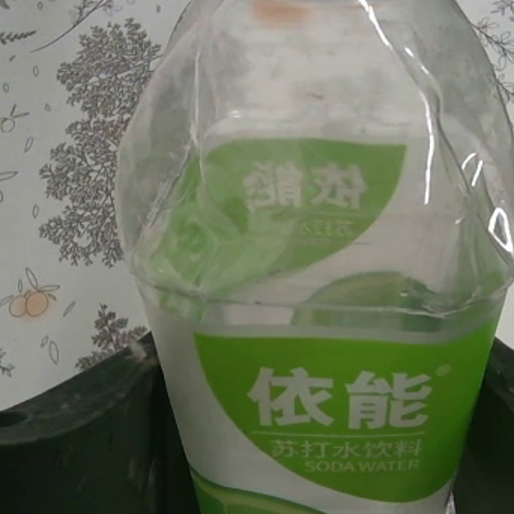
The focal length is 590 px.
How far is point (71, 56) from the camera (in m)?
0.276
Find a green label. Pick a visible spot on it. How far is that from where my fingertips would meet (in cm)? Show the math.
Where the fingertips would meet: at (325, 311), depth ≈ 14.9 cm
Green label: at (364, 417), depth ≈ 8.8 cm
Forward = object depth - fingertip depth = 8.8 - 14.9 = -6.1 cm
Right of the fingertips ≈ 0.5 cm
Down from the fingertips ≈ 0.8 cm
Straight-line distance = √(forward² + right² + down²) = √((-6.1)² + 0.5² + 0.8²) = 6.2 cm
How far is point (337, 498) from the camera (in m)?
0.098
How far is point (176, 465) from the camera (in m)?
0.106
